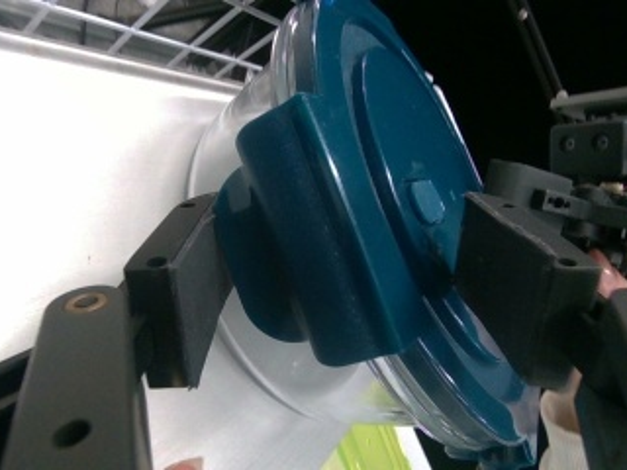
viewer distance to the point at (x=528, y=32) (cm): 104.1
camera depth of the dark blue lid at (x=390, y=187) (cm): 9.6
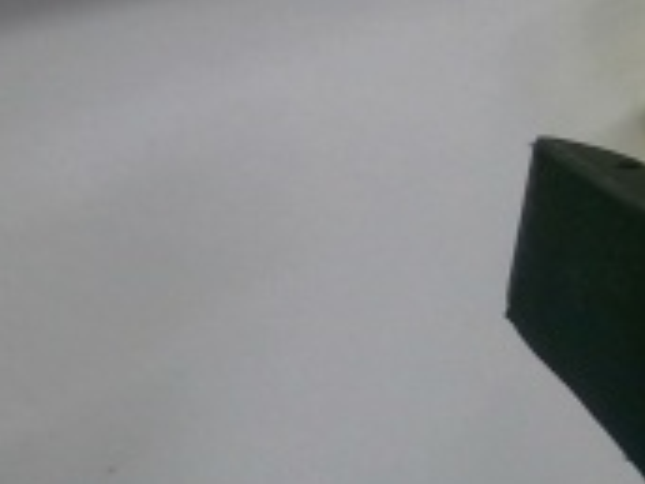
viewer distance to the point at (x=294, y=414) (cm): 19.0
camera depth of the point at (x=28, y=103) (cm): 19.3
